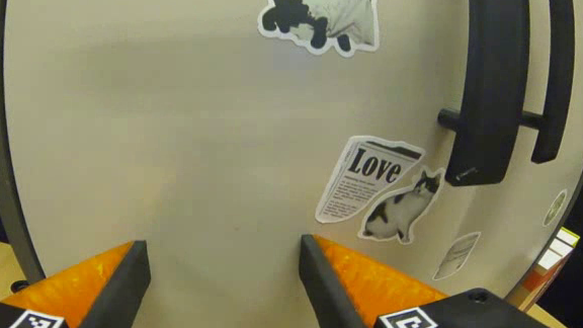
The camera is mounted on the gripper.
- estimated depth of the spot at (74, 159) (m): 0.131
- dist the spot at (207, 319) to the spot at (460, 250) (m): 0.180
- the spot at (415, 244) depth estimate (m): 0.194
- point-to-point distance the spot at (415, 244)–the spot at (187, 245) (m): 0.137
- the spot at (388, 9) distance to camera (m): 0.131
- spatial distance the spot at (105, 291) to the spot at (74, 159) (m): 0.075
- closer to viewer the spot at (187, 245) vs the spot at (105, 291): spot at (105, 291)
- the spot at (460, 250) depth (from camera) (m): 0.210
